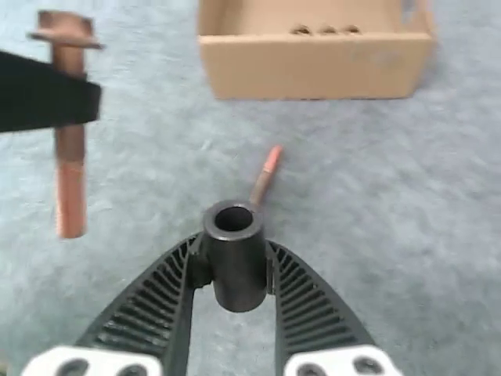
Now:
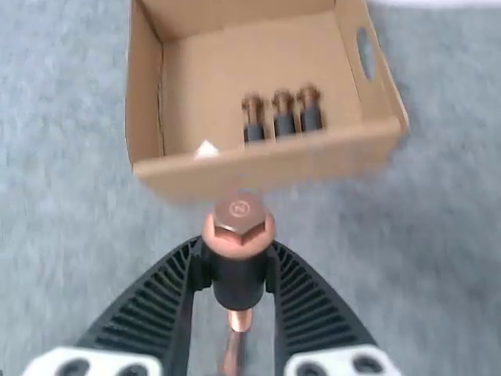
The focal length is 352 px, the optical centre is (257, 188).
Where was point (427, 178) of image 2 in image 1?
[445, 111]
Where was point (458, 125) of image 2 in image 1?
[478, 76]
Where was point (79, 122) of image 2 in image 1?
[147, 28]
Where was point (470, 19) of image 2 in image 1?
[500, 5]
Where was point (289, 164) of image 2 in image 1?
[326, 65]
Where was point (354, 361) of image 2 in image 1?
on the gripper
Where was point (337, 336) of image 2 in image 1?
on the gripper
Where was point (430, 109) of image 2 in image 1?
[456, 61]
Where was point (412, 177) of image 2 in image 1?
[431, 108]
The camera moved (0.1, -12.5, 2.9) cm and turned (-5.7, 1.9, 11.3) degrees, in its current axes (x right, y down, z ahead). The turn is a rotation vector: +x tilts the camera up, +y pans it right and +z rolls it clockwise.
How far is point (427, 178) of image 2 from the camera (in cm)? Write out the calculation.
In image 1: (445, 111)
Lens distortion: small
Corrected for the turn = (445, 111) rotated by (5.7, -1.9, -11.3) degrees = (414, 40)
Parallax in y = 40 - 178 = -138 px
Pixels from centre = 40 - 188 = -148 px
Depth = (focal length * move down - pixels from centre * move ahead) / parallax = (352 * (-12.5) - (-148) * 2.9) / (-138) = (-4400 - (-429.2)) / (-138) = -3970.8 / (-138) = 28.8 cm
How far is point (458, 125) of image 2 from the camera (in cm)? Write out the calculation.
In image 1: (478, 76)
Lens distortion: small
Corrected for the turn = (478, 76) rotated by (5.7, -1.9, -11.3) degrees = (441, -3)
Parallax in y = -3 - 125 = -128 px
Pixels from centre = -3 - 188 = -191 px
Depth = (focal length * move down - pixels from centre * move ahead) / parallax = (352 * (-12.5) - (-191) * 2.9) / (-128) = (-4400 - (-553.9)) / (-128) = -3846.1 / (-128) = 30.0 cm
